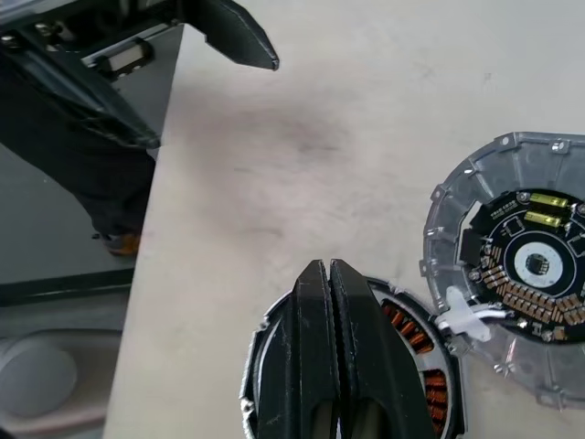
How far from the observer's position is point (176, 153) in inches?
10.80

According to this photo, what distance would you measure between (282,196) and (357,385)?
18.5cm

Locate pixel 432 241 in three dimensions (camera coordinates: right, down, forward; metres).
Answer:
(0.060, 0.010, 0.153)

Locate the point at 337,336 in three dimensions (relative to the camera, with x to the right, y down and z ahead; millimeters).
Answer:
(10, 24, 73)

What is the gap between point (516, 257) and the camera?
0.430 feet

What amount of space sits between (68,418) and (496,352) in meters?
0.34

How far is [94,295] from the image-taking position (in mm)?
895

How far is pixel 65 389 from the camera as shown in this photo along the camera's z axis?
1.021 feet

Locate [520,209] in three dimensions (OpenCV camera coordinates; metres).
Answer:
(0.082, -0.003, 0.128)

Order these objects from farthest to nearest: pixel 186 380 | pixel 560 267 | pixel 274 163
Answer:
pixel 274 163
pixel 186 380
pixel 560 267

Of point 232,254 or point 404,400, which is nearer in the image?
point 404,400

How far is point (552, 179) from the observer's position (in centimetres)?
11.9

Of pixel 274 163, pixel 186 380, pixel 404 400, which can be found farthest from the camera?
pixel 274 163

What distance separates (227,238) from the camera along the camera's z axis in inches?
8.93

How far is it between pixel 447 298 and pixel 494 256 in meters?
0.03

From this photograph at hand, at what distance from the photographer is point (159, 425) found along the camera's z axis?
170 millimetres

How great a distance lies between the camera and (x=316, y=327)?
0.07 metres

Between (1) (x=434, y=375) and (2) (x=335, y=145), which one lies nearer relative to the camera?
(1) (x=434, y=375)

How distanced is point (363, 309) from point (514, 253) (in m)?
0.09

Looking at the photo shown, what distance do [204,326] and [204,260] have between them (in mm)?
41

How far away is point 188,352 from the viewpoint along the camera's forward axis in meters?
0.19

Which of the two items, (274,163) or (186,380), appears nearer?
(186,380)
